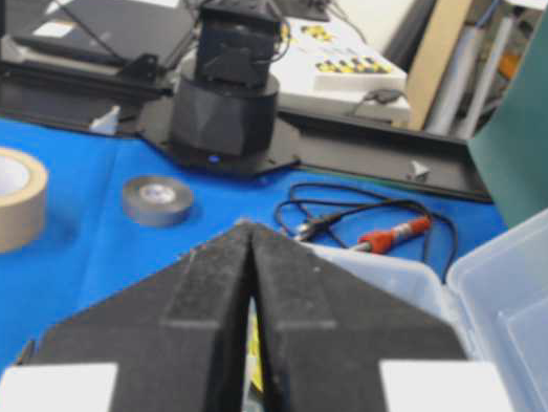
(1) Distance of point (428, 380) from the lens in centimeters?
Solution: 8.3cm
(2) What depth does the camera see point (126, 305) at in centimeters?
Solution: 10.5cm
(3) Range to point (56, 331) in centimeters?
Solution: 9.5cm
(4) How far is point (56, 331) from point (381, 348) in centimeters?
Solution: 4.5cm
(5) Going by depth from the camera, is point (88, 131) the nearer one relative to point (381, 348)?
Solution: no
